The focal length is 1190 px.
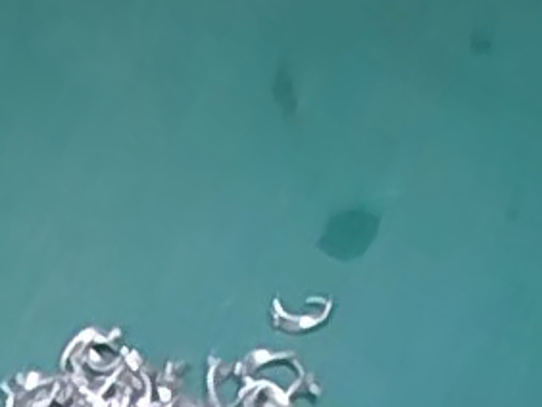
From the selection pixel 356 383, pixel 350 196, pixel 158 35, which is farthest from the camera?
pixel 158 35

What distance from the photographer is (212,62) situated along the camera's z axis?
42.9cm

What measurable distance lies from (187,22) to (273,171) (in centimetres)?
7.7

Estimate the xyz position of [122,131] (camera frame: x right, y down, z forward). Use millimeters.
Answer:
(-50, -24, 407)

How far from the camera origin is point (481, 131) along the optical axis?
0.416 m

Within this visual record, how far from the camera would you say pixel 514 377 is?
1.159ft

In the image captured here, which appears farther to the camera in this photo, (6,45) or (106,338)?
(6,45)

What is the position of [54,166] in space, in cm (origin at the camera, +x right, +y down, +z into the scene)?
(-7.1, -1.2, 39.9)

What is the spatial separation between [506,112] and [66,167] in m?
0.154

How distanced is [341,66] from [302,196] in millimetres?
62

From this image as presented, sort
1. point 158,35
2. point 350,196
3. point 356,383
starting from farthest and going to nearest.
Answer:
point 158,35 → point 350,196 → point 356,383

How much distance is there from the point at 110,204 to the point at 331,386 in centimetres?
9.7

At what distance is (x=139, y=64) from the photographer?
42.7cm

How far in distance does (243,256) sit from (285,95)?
75 mm

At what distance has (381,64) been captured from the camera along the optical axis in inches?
17.10

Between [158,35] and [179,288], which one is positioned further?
[158,35]

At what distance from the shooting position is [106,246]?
1.237 ft

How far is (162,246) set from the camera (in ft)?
1.236

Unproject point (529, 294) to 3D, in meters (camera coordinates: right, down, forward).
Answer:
(0.081, 0.029, 0.372)

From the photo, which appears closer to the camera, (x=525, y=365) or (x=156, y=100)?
(x=525, y=365)

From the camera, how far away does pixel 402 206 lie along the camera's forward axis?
392 millimetres

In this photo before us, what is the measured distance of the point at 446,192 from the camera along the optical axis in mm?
398

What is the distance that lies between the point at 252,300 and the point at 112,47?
12.0 centimetres
